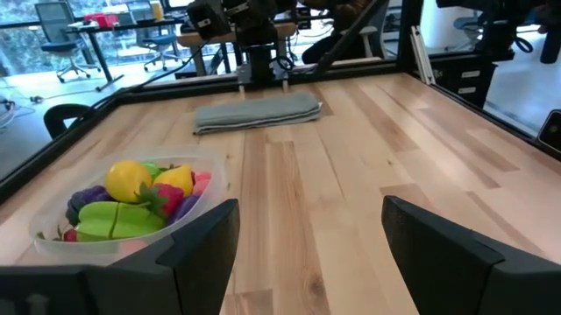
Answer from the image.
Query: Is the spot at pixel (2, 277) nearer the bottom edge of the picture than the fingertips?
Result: yes
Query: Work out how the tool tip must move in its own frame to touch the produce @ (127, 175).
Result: left: 168 mm; down: 56 mm; forward: 165 mm
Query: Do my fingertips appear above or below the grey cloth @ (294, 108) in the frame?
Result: below
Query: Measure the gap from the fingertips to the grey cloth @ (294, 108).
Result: 447 mm
